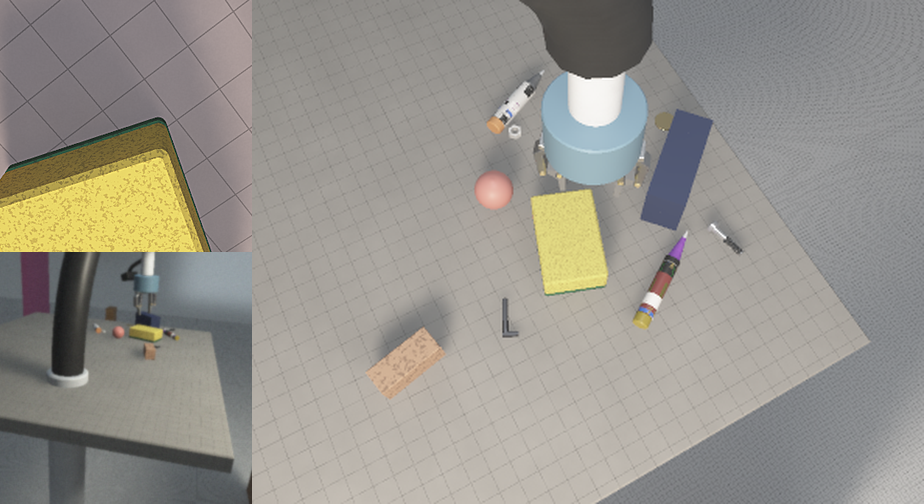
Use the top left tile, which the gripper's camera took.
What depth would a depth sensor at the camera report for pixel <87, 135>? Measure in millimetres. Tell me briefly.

Depth: 188 millimetres.

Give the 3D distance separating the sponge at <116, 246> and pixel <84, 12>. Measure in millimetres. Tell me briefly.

~79 millimetres

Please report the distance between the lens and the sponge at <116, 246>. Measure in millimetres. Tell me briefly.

I'd say 162 millimetres.

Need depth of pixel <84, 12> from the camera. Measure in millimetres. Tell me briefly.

Roughly 175 millimetres.

